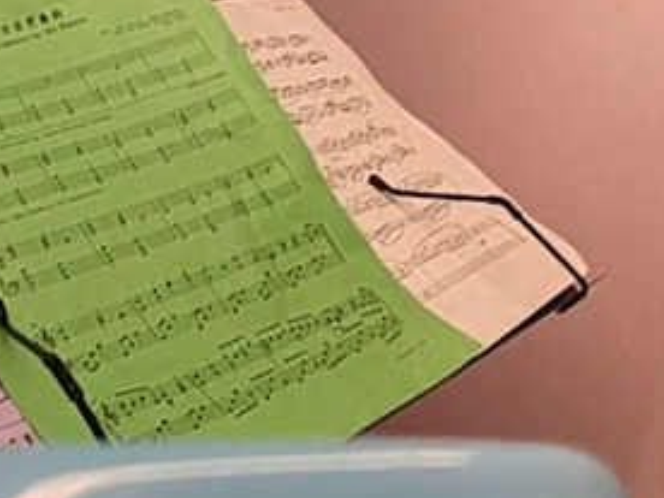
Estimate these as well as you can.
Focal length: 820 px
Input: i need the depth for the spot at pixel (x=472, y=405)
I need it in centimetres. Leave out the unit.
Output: 81.7
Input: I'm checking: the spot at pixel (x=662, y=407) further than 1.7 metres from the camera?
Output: No
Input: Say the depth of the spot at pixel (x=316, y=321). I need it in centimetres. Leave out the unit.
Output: 37.1
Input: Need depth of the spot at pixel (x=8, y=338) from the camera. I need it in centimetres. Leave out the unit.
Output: 29.1
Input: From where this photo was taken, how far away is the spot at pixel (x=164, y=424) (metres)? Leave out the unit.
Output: 0.291
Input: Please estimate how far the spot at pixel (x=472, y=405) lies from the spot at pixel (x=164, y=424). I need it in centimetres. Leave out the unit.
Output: 57.2
